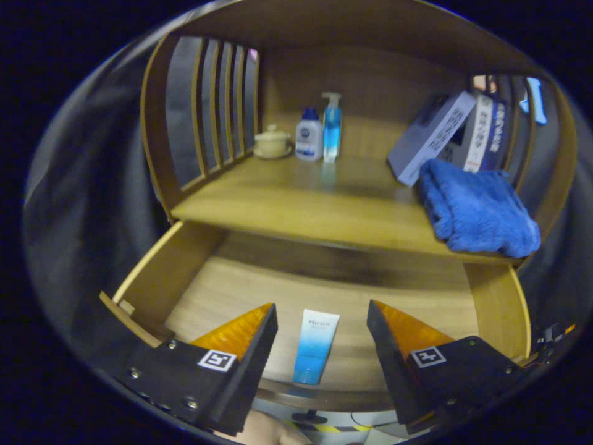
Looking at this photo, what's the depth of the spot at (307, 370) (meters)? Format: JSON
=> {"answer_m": 0.171}
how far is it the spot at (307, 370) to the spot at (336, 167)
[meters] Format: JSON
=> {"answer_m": 0.404}
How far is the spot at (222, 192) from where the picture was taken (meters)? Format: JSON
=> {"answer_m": 0.310}
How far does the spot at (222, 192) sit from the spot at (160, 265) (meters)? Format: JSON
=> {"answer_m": 0.162}
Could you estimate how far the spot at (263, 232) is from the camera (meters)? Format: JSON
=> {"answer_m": 0.232}
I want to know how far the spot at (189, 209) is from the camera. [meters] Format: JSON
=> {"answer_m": 0.270}
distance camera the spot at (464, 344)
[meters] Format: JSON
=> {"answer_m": 0.049}
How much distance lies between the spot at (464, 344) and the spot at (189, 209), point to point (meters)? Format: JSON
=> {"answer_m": 0.333}
